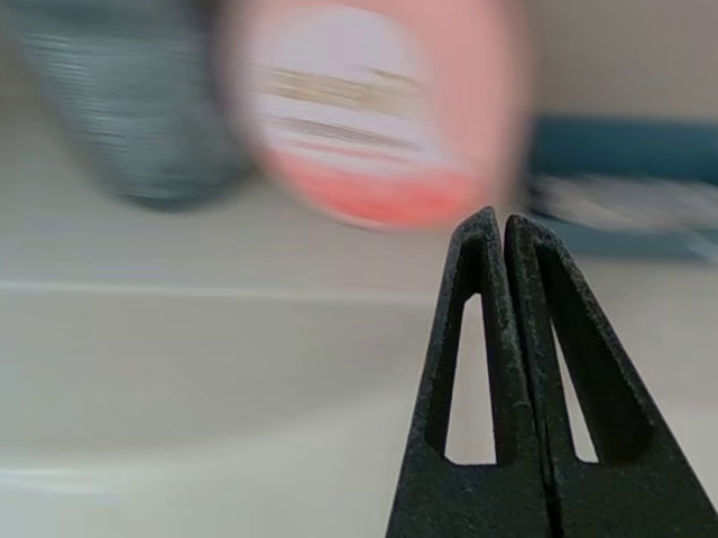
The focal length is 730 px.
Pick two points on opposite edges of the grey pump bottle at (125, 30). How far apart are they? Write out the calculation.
Physical span: about 6.7 cm
Endpoints: (23, 53), (206, 12)
Span in pixels = sqrt((206 - 23)^2 + (53 - 12)^2) = 188 px
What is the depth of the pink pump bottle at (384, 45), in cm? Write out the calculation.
Physical span: about 10.5 cm
Endpoints: (235, 45), (524, 45)
Span in pixels = 524 - 235 = 289 px
Distance from the camera = focal length * physical span / span in pixels = 730 * 10.5 / 289 = 26.5 cm
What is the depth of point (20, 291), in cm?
29.9
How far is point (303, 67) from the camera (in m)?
0.26
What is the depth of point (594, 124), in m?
0.36
